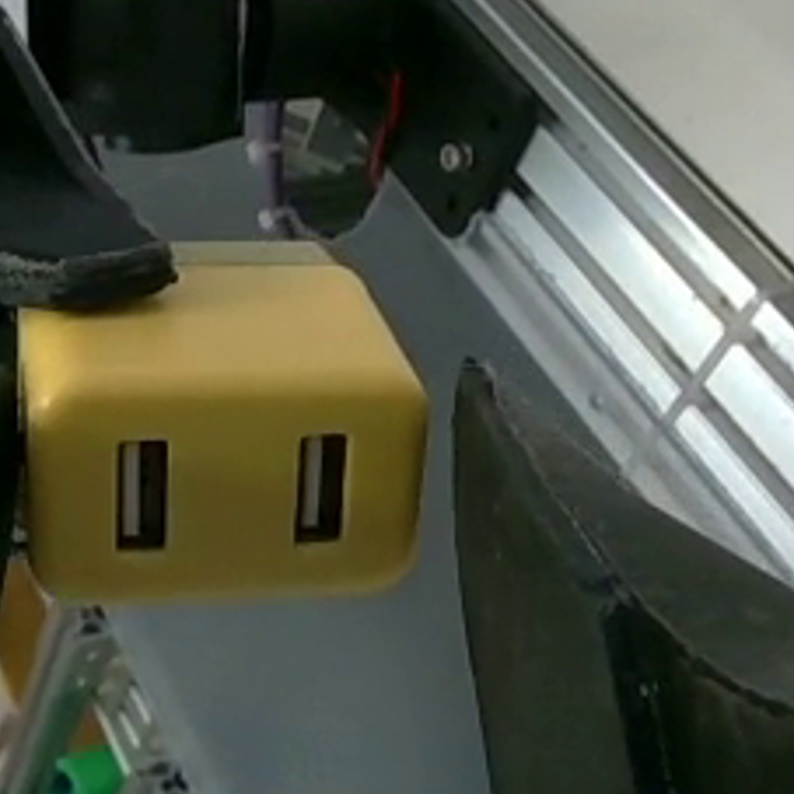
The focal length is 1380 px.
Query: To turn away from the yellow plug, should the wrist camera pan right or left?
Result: right
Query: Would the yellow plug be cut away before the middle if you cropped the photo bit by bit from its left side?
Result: yes
